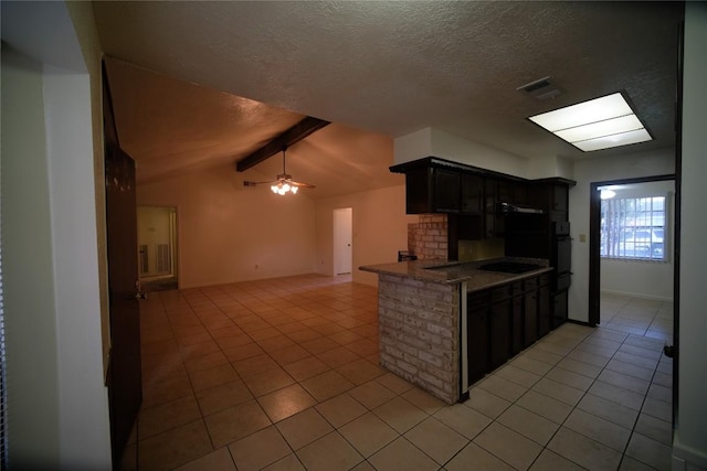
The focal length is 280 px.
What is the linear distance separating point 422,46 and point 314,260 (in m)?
7.56

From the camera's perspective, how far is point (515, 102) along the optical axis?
2.17 m

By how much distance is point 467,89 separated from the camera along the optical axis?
6.50 ft

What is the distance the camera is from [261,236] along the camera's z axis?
7.61 m

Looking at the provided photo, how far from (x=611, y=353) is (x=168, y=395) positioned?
15.0 feet

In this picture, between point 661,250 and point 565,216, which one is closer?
point 565,216

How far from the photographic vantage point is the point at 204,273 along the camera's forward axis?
22.2ft

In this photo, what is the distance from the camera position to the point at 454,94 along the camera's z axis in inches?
80.6

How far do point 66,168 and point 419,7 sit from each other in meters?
1.58

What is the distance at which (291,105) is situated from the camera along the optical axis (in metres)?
2.21

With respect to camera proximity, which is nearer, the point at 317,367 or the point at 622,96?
the point at 622,96

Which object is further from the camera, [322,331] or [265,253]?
[265,253]

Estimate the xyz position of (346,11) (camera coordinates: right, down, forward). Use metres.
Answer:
(-0.03, -1.01, 1.24)

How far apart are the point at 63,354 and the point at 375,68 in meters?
2.03

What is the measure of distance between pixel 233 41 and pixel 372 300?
469 centimetres

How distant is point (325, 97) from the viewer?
2.07m

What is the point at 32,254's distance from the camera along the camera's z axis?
1.00 metres

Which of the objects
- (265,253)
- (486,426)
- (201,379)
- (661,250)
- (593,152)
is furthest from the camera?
(265,253)

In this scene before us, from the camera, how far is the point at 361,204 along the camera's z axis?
7.04 m

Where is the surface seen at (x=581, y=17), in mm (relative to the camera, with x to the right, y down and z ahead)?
(1071, -1027, 1298)

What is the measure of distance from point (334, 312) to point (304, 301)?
0.94 meters

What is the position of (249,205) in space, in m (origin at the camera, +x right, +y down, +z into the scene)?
(-2.78, -0.79, 7.37)

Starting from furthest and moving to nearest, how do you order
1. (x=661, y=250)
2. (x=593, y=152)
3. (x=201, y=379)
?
(x=661, y=250) > (x=593, y=152) > (x=201, y=379)
